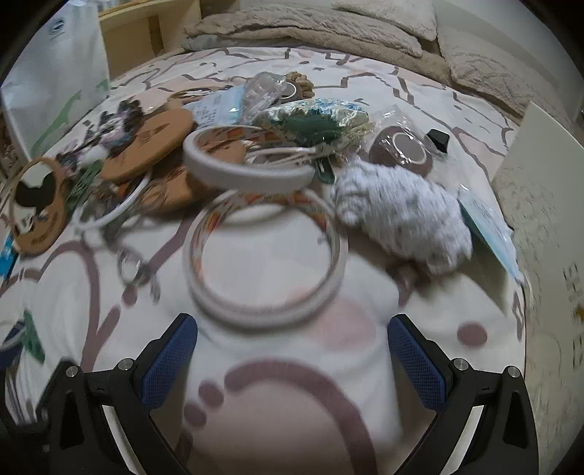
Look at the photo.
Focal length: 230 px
Estimate how far from the lens the spot at <348, 413> is. Reply in plain English.
The distance from the camera to the spot at <348, 413> is 3.1 in.
Estimate how far from the lens the spot at <366, 273> is. Reply in plain English.
The distance from the camera to the spot at <366, 273> is 4.6 in.
Estimate how far from the lens the spot at <145, 215> is. Reply in plain English.
The distance from the camera to the spot at <145, 215> is 5.5 in.
Estimate how far from the lens the spot at <285, 221> is. Reply in plain English.
The distance from the camera to the spot at <285, 221> is 5.3 in.
Estimate how far from the lens the spot at <199, 75> is. Reply in plain English.
The distance from the camera to the spot at <199, 75> is 13.7 in.
